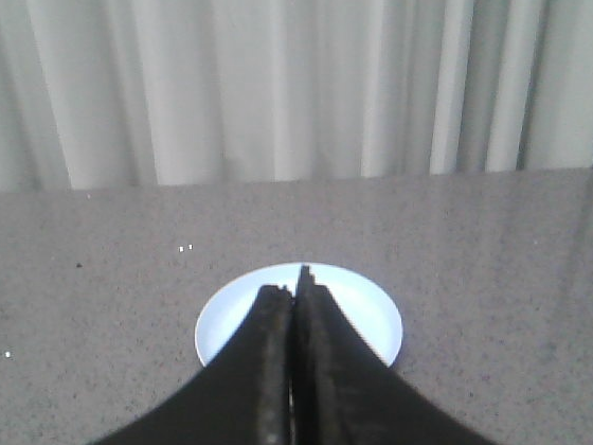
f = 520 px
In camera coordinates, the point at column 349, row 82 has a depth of 72.9 cm.
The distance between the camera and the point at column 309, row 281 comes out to 12.5 cm.
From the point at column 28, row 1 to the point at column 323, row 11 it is 37.8 cm.
